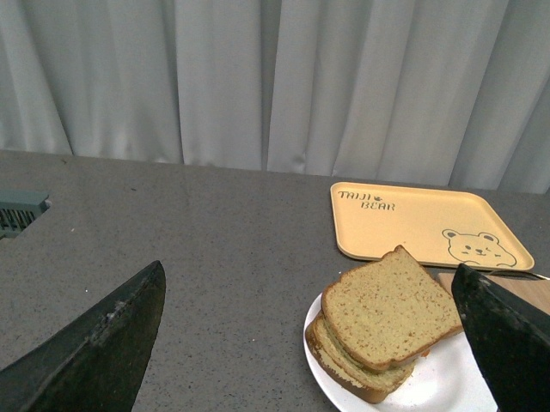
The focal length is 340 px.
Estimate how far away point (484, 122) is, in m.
0.68
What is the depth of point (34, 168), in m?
0.73
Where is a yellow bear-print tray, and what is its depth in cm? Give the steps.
Pixel: (445, 227)
Endpoints: (334, 219), (512, 234)
Apparent size = sqrt((512 - 334)^2 + (234 - 219)^2) = 179 px
Physical size ≈ 31.5 cm
Distance from the camera = focal length * physical size / apparent size = 340 * 31.5 / 179 = 59.8 cm
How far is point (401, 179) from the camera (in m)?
0.75
